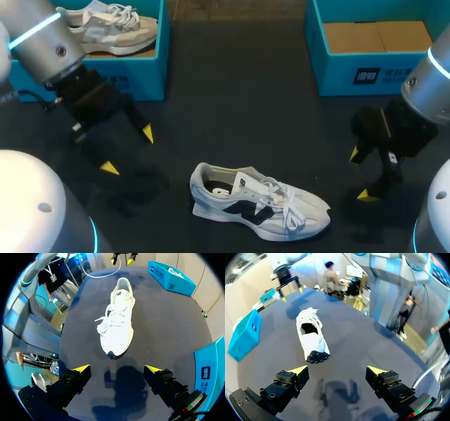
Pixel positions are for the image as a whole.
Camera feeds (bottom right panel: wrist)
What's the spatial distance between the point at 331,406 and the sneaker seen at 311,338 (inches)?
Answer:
8.3 inches
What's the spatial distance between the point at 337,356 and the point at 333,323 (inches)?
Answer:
7.0 inches
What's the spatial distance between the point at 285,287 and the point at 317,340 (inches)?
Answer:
88.4 inches
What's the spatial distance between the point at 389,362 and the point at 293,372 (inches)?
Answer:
12.5 inches
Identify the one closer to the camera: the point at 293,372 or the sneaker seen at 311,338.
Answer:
the point at 293,372
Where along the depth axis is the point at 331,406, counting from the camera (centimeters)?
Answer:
17.6 centimeters
